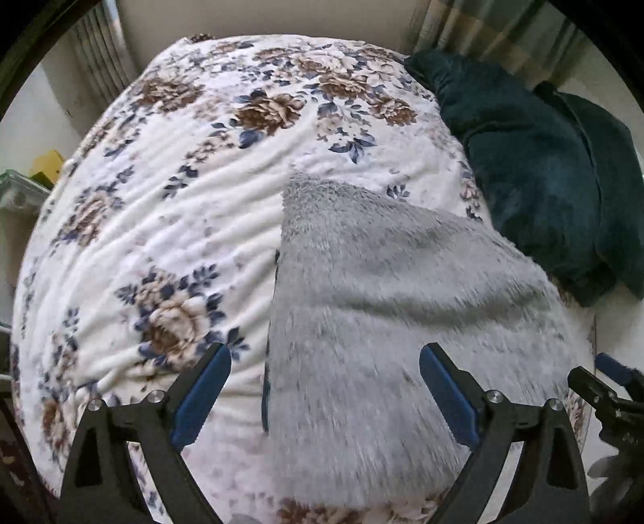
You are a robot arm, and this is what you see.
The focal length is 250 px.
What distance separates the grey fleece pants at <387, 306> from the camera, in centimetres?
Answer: Somewhere near 16.5 centimetres.
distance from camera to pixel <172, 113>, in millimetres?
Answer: 417 millimetres or so.
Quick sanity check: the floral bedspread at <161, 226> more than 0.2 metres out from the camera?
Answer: Yes.
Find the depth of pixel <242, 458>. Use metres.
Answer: Approximately 0.248 metres.
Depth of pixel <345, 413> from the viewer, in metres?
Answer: Roughly 0.123 metres.
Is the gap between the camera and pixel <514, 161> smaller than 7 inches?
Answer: No.
